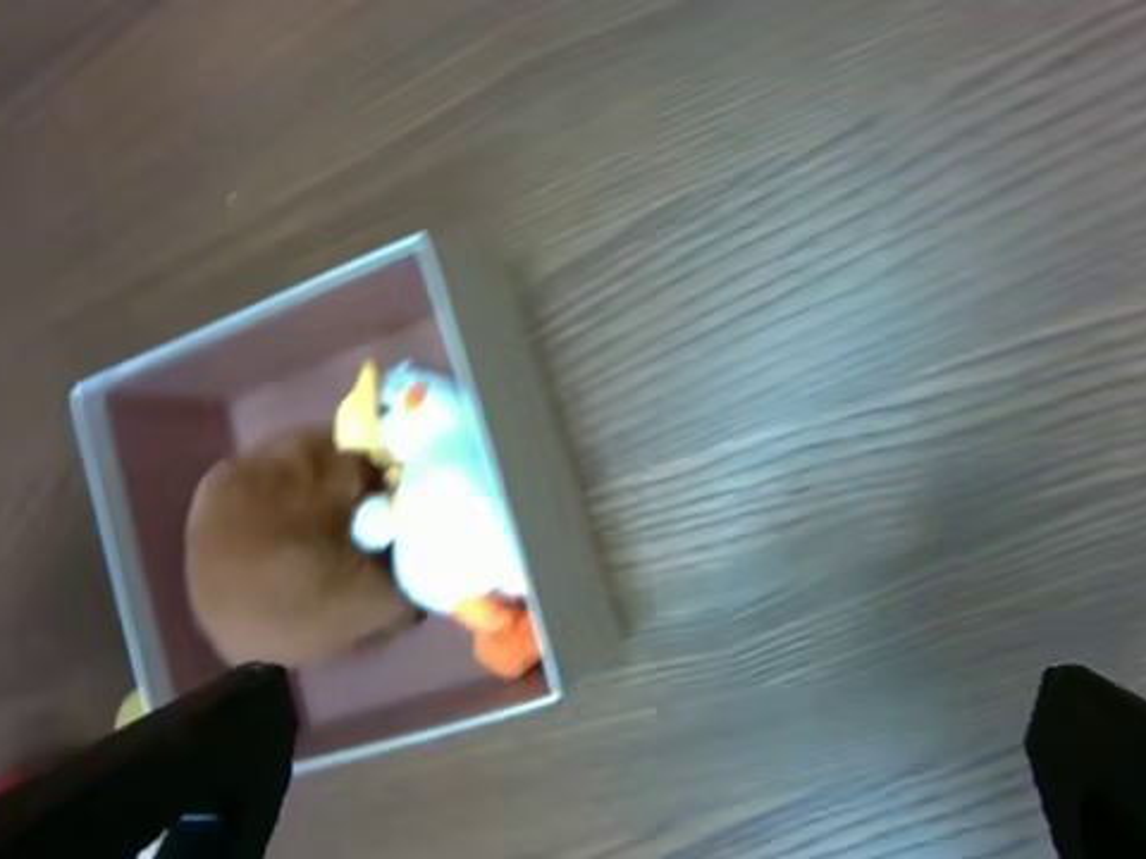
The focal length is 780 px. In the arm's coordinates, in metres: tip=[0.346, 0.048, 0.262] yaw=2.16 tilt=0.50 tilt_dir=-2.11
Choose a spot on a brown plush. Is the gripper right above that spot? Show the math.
Brown plush: pixel (292, 595)
Going straight down, the gripper lands at: (785, 515)
Gap right in the picture: about -0.212 m
Gap up in the picture: about -0.036 m
Picture right, in the arm's axes = (cos(yaw), sin(yaw)) = (cos(2.16), sin(2.16)) = (-0.556, 0.831)
Picture up, in the arm's axes = (-sin(yaw), cos(yaw)) = (-0.831, -0.556)
Move = gap right * picture right + gap up * picture up = -0.212 * (-0.556, 0.831) + (-0.036) * (-0.831, -0.556) = (0.148, -0.156) m
New position = tip + move = (0.346, 0.048) + (0.148, -0.156) = (0.494, -0.108) m
Distance to move = sqrt(0.148^2 + (-0.156)^2) = 0.215 m
Lined up (within 0.02 m)? 0.215 >= 0.02, so no
